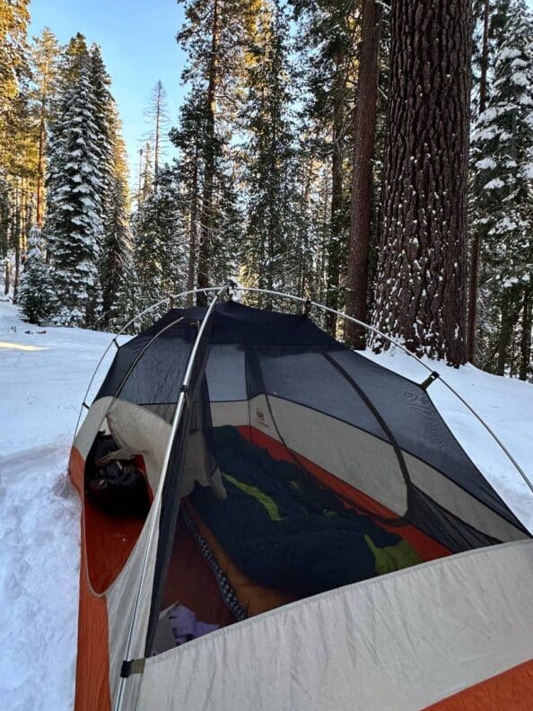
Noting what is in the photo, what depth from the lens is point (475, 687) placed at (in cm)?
160

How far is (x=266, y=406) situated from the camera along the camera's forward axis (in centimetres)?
303

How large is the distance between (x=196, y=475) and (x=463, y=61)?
4.94m

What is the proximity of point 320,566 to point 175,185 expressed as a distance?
1354 centimetres

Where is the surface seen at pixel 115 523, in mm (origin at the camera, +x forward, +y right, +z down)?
(2911, -991, 1081)

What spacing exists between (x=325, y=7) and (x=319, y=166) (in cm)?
851

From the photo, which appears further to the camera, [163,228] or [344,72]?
[163,228]

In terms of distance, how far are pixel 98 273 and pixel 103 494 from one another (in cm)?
1415

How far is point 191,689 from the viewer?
4.61 feet

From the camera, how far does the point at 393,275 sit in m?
4.75

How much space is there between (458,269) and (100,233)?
45.5ft

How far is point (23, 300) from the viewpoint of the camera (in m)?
14.9

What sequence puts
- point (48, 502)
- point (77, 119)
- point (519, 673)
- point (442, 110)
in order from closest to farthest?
point (519, 673) → point (48, 502) → point (442, 110) → point (77, 119)

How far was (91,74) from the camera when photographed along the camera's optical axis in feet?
48.1

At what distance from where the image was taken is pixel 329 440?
2.56 metres

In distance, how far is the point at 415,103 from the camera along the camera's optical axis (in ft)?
14.8

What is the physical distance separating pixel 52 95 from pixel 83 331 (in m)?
18.4

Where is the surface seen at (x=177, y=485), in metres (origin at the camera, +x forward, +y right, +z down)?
(1.67, -0.34, 0.47)

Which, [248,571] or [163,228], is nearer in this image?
[248,571]

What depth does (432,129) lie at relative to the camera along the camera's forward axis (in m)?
4.49

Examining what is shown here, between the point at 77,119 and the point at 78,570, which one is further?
the point at 77,119

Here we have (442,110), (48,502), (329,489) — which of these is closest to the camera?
(329,489)

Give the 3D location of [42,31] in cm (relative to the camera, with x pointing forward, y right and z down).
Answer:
(2178, -1230, -1780)
